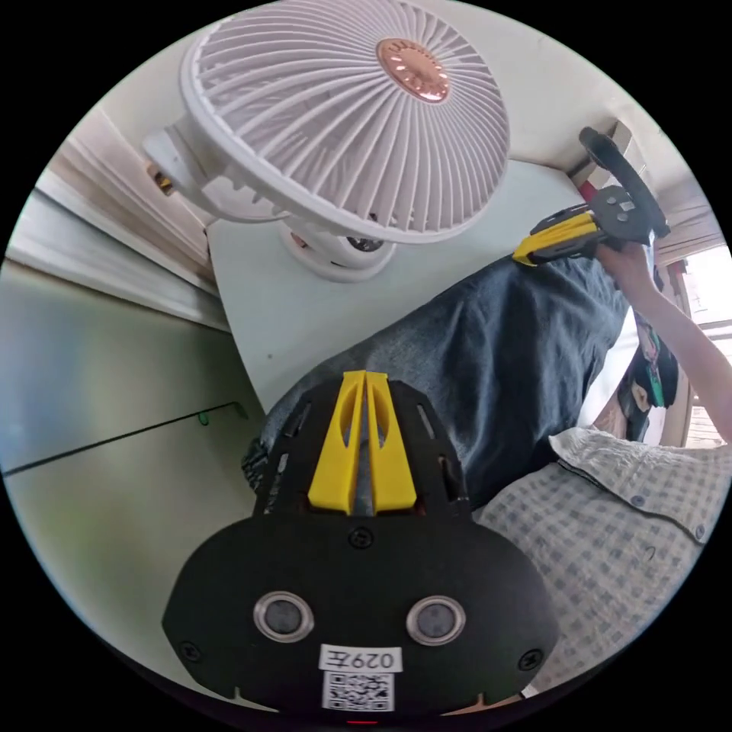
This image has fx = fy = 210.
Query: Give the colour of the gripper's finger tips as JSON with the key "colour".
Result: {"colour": "yellow"}
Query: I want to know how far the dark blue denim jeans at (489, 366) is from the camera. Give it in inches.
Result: 9.2
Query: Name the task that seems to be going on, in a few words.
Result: Handling or folding a garment
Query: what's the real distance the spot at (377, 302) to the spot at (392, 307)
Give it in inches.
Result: 0.8
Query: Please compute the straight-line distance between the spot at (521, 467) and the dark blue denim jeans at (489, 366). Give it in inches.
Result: 6.4
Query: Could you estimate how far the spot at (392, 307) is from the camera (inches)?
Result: 10.1
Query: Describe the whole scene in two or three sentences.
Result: A dark piece of clothing is spread over a pale tabletop, with a white fan standing behind it. A black gripper with yellow fingers is in the foreground, and a person in a checked top holds a similar gripper on the right. A pale curtain hangs on the left, and bright light comes in from the far right.
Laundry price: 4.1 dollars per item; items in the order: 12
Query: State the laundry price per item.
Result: The laundry price is 4.1 dollars per item.
